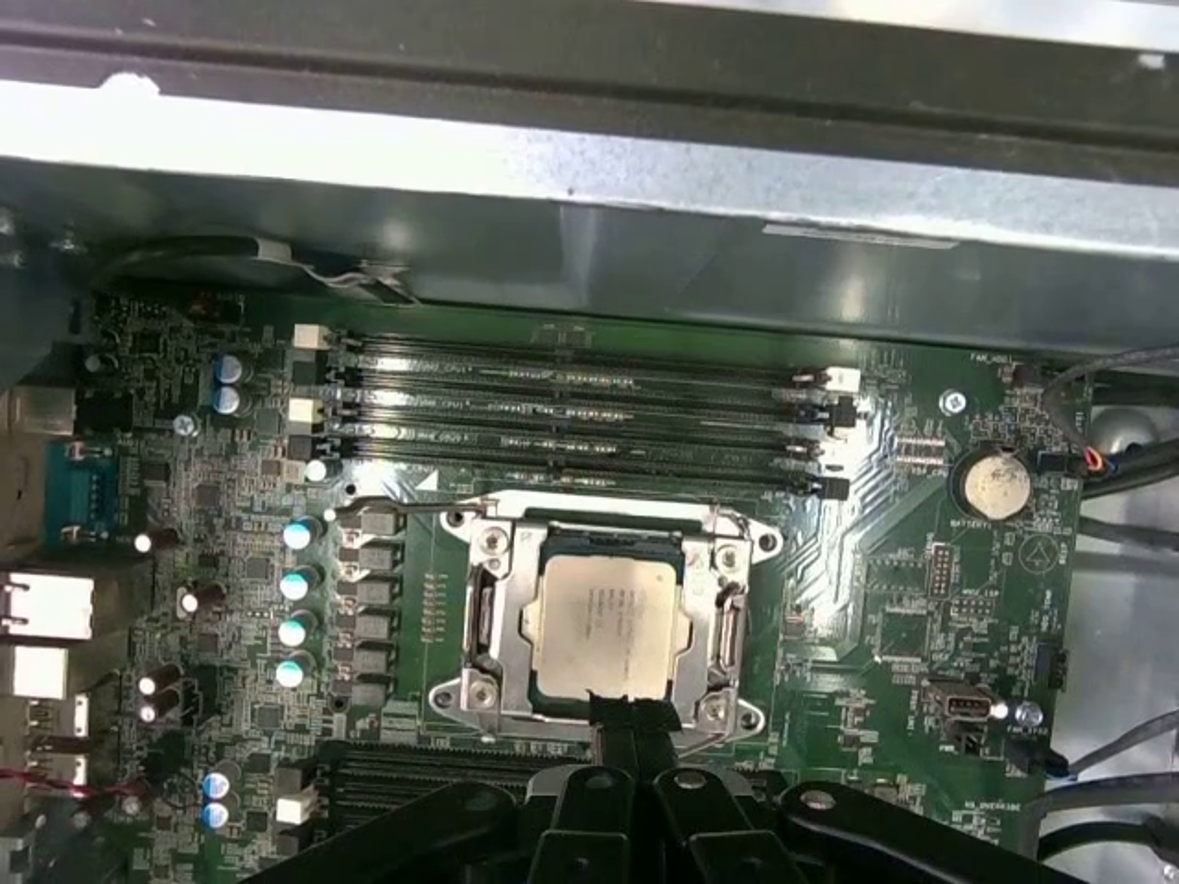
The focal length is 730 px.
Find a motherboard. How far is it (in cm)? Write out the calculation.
Pixel: (395, 533)
Edge pixels: (96, 579), (1066, 652)
Size in the image = √((1066 - 96)² + (652 - 579)²) = 973 px
Actual size ≈ 28.6 cm
Distance from the camera = focal length · actual size / size in the image = 730 · 28.6 / 973 = 21.5 cm
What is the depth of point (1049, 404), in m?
0.22
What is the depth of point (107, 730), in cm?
22.0
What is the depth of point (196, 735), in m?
0.23
